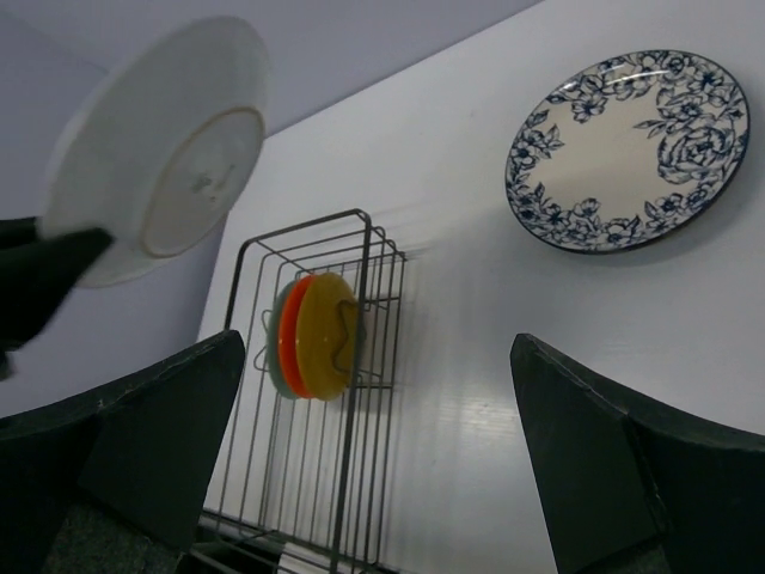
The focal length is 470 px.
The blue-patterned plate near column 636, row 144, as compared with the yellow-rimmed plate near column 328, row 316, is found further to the right in the image.
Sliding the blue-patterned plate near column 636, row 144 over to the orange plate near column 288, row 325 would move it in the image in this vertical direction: down.
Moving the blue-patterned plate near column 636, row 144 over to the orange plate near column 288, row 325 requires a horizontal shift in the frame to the left.
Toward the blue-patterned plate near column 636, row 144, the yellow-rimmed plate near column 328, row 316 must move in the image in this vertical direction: up.
